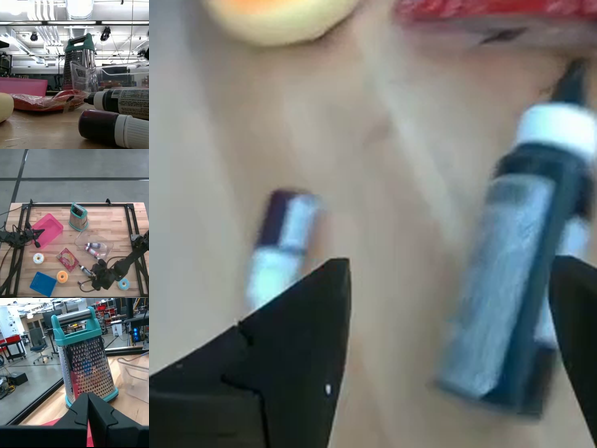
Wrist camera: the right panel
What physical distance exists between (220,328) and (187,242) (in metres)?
0.043

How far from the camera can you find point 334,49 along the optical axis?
0.238 m

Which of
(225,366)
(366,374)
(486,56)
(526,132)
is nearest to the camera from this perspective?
(225,366)

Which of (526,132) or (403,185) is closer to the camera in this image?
(526,132)

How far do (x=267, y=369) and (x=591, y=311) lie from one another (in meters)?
0.054

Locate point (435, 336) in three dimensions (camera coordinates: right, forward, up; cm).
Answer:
(2.2, 18.4, -3.9)

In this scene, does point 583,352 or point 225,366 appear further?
point 583,352

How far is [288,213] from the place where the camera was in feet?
0.651

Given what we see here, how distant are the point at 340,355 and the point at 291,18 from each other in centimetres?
17.3

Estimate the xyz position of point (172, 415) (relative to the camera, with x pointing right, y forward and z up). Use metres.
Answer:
(-0.015, 0.042, -0.015)

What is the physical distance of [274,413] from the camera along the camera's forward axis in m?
0.064

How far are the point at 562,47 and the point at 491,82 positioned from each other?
3.2 cm

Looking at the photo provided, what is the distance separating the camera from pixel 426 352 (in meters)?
0.184

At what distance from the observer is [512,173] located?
0.160 m

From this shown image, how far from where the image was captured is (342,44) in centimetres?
23.7

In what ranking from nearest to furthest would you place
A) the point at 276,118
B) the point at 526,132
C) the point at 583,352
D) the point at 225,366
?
the point at 225,366, the point at 583,352, the point at 526,132, the point at 276,118

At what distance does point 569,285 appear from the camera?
0.096 metres

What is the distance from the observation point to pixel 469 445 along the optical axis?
0.171 metres

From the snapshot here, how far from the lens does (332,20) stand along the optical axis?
9.07 inches

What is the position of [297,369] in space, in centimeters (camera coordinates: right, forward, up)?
(-1.0, 7.1, -1.9)

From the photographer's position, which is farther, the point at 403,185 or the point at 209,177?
the point at 209,177

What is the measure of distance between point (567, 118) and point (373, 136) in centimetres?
8.2

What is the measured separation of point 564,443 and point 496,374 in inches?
1.71
